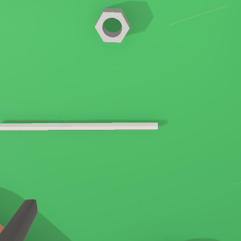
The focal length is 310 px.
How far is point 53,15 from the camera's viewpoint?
5.44 inches

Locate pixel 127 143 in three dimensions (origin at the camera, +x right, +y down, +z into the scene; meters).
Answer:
(0.004, 0.013, 0.177)

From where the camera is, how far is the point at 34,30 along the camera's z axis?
14.2cm

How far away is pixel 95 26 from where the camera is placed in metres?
0.133

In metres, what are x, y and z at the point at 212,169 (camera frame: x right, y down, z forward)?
(0.056, 0.030, 0.186)

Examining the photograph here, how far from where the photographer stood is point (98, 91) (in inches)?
6.25

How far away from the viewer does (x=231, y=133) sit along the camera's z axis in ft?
0.561

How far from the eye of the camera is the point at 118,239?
0.225m

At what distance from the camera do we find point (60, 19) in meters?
0.139

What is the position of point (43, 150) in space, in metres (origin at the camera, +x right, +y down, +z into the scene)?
(-0.043, 0.017, 0.181)

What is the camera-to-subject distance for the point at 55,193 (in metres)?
0.199

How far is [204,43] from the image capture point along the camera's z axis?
14.3 cm
